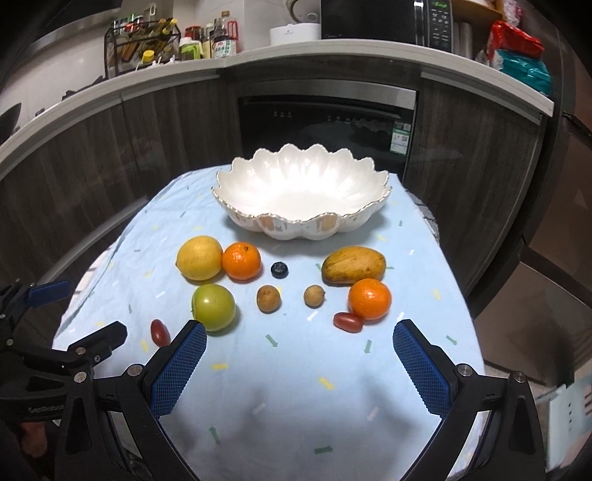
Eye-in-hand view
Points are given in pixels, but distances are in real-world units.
(1) Based on this photo, what's the distance between the point at 209,436 and the point at 453,293?
Solution: The straight-line distance between the point at 209,436 and the point at 453,293 is 309 mm.
(2) The point at 107,222 vs the point at 209,436: how much deeper into the scene is the first?
Solution: With the point at 209,436 set to zero depth, the point at 107,222 sits at 354 mm.
(3) For this image, determine the depth of the point at 453,293.
Solution: Looking through the camera, the point at 453,293 is about 239 mm away.
(4) how far away is the point at 107,222 from the point at 440,322
Solution: The distance of the point at 440,322 from the point at 107,222 is about 794 mm.
(5) Find the distance between the point at 421,412 and the camera.
Solution: The point at 421,412 has a depth from the camera of 147 mm.
(6) dist the point at 279,191 to the point at 421,412?
Solution: The estimated distance from the point at 421,412 to the point at 279,191 is 413 mm.
(7) Which has the larger distance to the camera, the point at 440,322 or the point at 225,205?
Solution: Comparing the point at 225,205 and the point at 440,322, the more distant object is the point at 225,205.
(8) The point at 279,191 is how far from the camera?
Solution: In this image, the depth of the point at 279,191 is roughly 428 mm.
